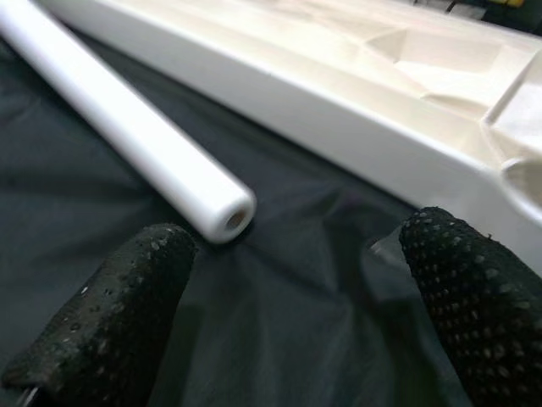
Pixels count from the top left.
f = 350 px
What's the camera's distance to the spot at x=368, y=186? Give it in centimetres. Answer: 17.7 centimetres
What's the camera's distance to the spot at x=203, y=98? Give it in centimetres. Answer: 23.6 centimetres
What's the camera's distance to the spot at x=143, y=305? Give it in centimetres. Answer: 6.8 centimetres
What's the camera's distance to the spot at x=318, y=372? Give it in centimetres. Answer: 10.6 centimetres
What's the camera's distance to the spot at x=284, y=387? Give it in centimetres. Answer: 10.2 centimetres
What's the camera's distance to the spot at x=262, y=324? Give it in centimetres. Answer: 11.7 centimetres
